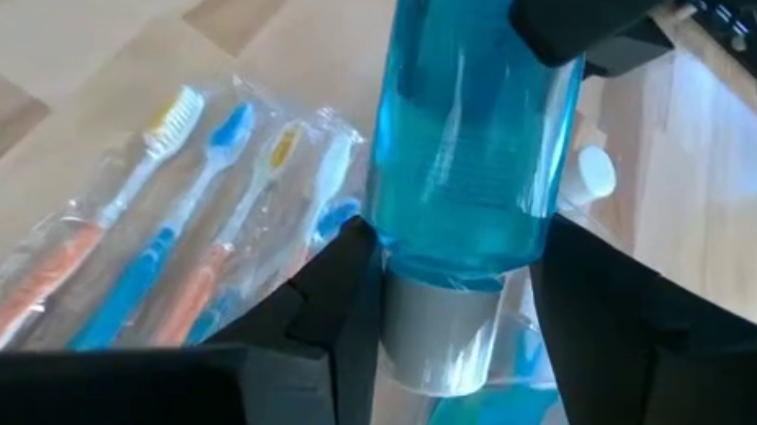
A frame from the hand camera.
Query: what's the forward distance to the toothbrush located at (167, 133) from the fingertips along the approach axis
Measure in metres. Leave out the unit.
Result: 0.111
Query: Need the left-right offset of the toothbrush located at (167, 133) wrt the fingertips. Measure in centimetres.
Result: left by 11.2
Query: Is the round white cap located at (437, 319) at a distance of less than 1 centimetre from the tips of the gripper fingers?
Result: no
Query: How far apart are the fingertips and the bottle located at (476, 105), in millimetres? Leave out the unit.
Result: 36
